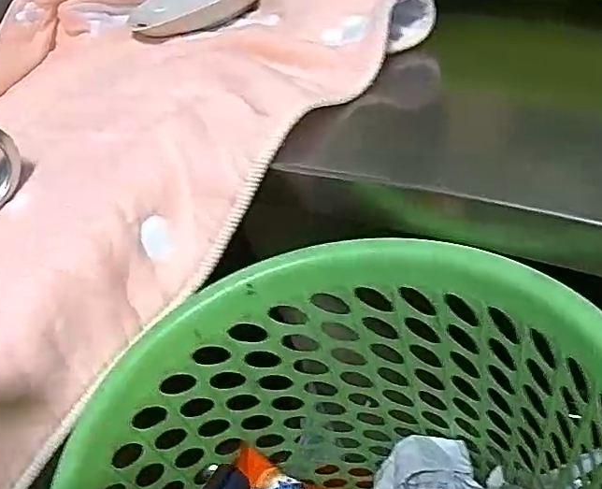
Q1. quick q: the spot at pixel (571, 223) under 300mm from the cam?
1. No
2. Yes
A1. 2.

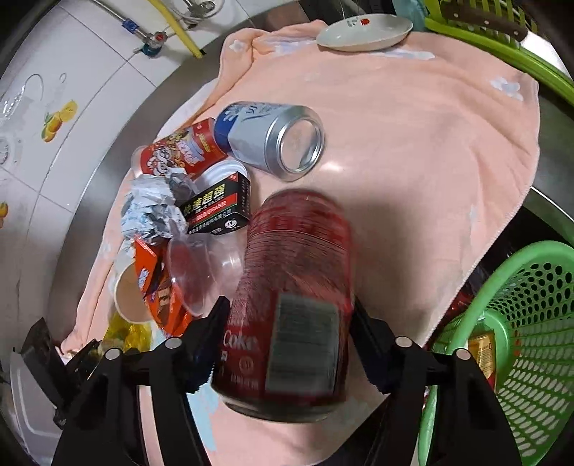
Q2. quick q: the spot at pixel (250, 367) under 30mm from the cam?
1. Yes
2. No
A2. 2.

